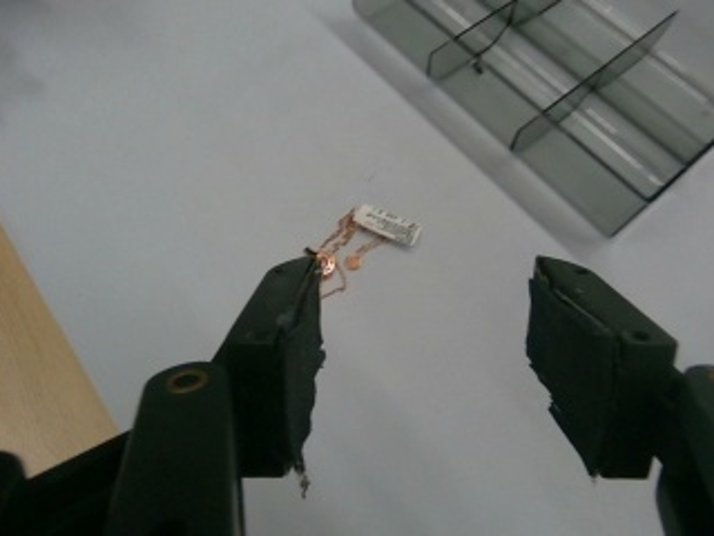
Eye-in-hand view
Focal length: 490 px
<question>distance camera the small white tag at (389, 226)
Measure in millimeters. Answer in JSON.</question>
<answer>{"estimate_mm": 225}</answer>
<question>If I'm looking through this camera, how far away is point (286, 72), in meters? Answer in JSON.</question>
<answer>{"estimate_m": 0.264}</answer>
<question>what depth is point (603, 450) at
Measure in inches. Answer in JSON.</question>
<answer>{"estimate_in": 2.9}</answer>
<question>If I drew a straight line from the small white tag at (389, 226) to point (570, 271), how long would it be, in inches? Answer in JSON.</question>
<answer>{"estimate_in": 5.5}</answer>
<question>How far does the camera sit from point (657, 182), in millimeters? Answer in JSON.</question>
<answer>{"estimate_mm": 232}</answer>
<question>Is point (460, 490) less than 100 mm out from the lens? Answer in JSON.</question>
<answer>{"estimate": false}</answer>
